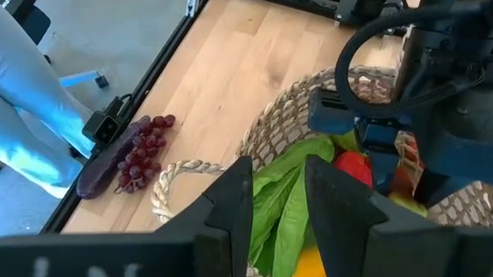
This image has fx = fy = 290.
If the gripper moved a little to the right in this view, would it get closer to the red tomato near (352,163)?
yes
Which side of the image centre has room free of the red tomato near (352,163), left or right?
left
